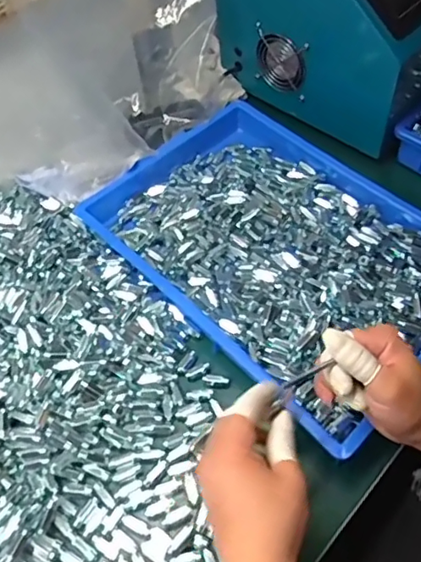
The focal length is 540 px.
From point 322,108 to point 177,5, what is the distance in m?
0.238

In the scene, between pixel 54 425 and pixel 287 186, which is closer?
pixel 54 425

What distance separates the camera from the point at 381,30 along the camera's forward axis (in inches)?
23.28

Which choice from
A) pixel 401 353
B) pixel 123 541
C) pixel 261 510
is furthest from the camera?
pixel 123 541

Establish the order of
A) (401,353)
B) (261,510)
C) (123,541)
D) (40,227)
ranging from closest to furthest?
(261,510) → (401,353) → (123,541) → (40,227)

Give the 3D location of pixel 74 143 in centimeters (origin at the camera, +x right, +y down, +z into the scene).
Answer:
(-17.8, -18.0, 69.6)

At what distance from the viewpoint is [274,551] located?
372 millimetres

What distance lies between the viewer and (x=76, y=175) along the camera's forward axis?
709mm

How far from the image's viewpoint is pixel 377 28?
59.1cm

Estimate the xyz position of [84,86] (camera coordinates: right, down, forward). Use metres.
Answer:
(-0.153, -0.237, 0.640)

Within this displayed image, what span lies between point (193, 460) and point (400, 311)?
0.867 feet

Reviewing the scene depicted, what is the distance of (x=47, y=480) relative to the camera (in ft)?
1.709

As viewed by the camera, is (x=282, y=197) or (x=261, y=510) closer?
(x=261, y=510)

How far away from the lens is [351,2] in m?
0.587

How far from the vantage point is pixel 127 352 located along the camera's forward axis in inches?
22.73

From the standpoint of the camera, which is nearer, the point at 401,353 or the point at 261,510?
the point at 261,510

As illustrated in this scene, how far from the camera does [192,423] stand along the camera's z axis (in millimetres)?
545

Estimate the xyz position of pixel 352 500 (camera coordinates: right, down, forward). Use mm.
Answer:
(127, 194, 498)

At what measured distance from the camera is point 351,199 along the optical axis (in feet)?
2.201

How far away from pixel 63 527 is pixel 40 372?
14.6 centimetres

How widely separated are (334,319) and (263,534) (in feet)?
0.827

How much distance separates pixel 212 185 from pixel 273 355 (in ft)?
0.842

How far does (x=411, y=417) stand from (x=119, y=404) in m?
0.276
